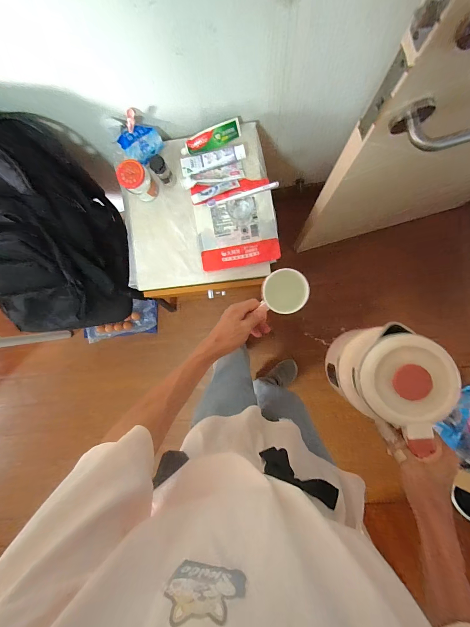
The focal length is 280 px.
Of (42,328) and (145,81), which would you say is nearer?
(145,81)

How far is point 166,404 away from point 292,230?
44.76 inches

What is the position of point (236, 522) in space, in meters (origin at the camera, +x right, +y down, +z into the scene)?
(0.002, 0.228, 0.304)

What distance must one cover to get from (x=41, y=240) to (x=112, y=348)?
893 millimetres

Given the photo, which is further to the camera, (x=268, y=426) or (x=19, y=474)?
(x=19, y=474)

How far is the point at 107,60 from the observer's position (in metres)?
0.61

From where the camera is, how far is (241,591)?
0.23 meters

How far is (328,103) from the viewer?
0.77 metres

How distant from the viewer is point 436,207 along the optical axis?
130.3 centimetres

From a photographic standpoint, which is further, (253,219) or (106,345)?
(106,345)

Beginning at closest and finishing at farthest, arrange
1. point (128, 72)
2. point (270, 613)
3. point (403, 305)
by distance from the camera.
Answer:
point (270, 613) → point (128, 72) → point (403, 305)

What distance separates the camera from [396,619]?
0.777 feet

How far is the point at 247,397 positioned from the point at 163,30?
2.783ft

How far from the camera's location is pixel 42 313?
906 mm

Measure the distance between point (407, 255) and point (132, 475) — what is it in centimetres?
156.4

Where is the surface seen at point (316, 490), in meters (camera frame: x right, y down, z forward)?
(0.130, 0.281, 0.444)

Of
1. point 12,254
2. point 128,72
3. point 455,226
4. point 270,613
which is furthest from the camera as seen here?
point 455,226

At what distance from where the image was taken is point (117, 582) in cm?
22.4

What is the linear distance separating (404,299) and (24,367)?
203.2 cm

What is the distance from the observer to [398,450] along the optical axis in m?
0.39

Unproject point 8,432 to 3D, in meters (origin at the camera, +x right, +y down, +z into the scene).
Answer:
(-1.224, 0.646, 1.513)

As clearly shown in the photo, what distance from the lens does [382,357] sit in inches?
15.62

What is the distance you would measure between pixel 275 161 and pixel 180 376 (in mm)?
1056
